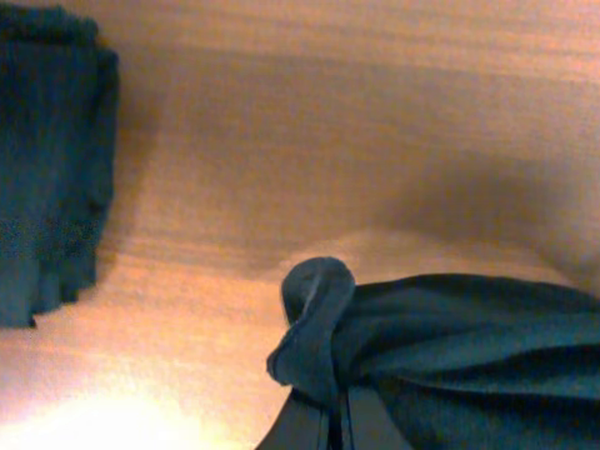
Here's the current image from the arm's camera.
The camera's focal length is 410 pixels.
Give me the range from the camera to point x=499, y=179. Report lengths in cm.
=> About 44.0 cm from the camera.
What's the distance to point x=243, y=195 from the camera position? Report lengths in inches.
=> That's 18.4 in.
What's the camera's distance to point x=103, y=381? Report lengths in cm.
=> 43.3 cm or so.
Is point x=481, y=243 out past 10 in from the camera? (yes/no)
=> Yes.
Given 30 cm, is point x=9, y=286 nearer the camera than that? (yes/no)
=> No.
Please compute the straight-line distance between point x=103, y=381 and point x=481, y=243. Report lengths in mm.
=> It comes to 423 mm.
